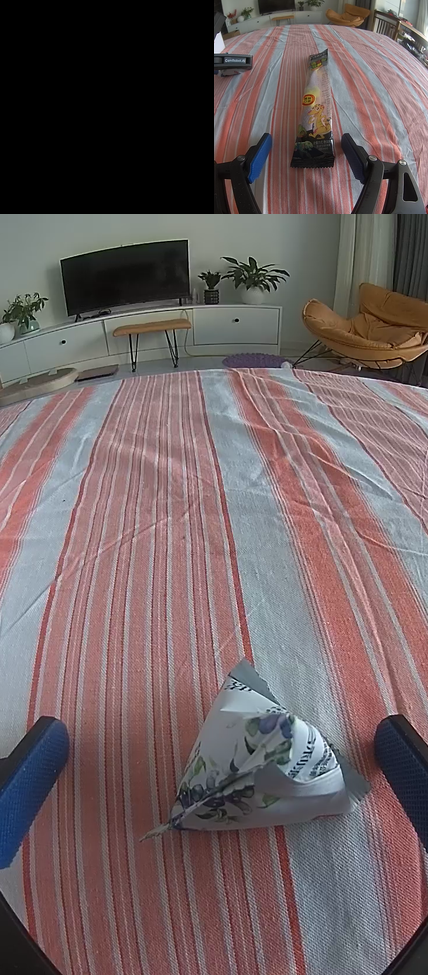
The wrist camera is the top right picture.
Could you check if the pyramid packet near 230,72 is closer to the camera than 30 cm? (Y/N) Y.
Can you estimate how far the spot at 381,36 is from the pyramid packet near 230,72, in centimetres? Close to 66.8 cm.
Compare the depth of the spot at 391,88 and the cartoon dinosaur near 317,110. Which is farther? The spot at 391,88 is more distant.
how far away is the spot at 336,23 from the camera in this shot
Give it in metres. Approximately 1.482 m.
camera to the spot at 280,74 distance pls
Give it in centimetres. The camera is 18.2 cm from the spot at 280,74.
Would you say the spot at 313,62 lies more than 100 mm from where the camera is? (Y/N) Y.
